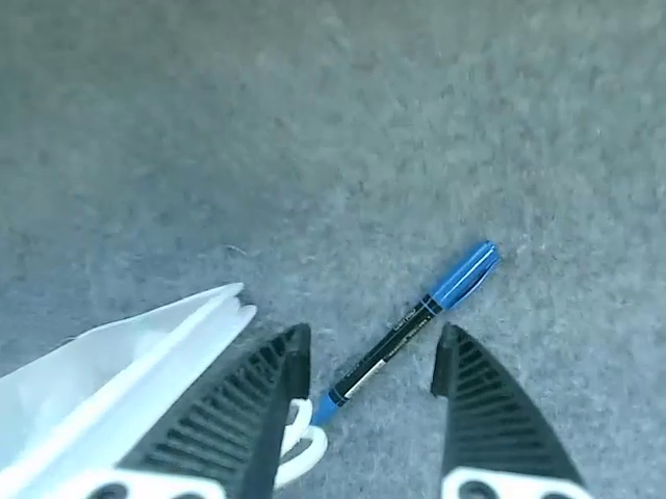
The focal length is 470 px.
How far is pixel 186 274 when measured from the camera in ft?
0.959

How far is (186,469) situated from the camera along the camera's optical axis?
0.080 metres

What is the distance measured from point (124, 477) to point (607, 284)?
0.230m

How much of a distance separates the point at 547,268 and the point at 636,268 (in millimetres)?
40

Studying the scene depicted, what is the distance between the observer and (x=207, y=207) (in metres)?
0.295

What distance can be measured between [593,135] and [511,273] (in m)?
0.083

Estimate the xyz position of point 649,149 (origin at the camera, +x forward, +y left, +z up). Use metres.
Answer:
(0.237, -0.153, 0.051)

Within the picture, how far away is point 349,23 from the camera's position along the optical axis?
286mm

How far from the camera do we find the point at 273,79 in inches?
11.59

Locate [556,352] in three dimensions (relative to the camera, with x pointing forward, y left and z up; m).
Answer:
(0.235, -0.105, -0.051)

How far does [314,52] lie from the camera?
0.290 m

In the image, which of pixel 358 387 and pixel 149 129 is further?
pixel 149 129

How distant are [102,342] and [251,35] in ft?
0.703

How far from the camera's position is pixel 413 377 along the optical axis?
24.9cm

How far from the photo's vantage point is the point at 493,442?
0.285 ft

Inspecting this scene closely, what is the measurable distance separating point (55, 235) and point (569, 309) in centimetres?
32.4

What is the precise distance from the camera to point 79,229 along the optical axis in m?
0.317

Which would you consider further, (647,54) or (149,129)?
(149,129)

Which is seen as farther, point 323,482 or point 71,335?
point 71,335

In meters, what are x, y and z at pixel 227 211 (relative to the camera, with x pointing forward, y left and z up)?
(0.291, 0.073, 0.024)

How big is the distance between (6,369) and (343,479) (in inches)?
9.53
